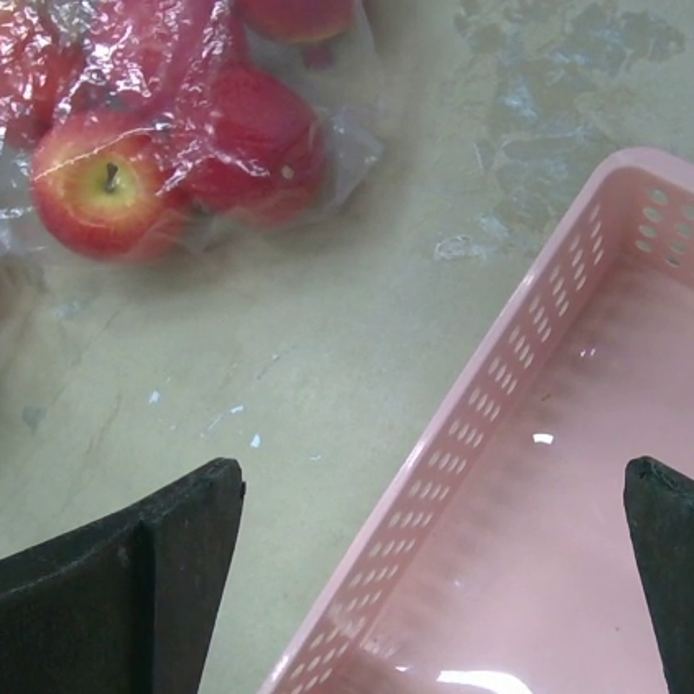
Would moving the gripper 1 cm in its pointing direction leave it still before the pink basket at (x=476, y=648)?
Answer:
Yes.
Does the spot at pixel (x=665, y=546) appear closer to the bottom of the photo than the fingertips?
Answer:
Yes.
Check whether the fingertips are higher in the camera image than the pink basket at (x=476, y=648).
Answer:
Yes.
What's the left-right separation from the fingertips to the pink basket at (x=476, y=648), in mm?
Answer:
Right 20 mm.
